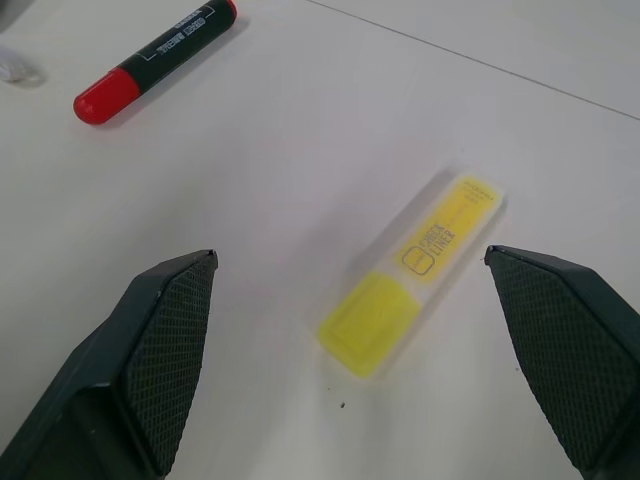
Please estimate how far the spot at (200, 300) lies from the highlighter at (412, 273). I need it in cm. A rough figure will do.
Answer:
10cm.
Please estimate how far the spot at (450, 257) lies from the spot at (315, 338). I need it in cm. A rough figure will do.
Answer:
7cm.
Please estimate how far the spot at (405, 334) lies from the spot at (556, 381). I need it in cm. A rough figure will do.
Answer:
8cm.
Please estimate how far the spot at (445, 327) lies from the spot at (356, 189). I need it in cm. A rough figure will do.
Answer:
8cm.
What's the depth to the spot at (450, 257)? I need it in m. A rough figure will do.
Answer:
0.16m.
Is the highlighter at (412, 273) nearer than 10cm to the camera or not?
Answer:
No.
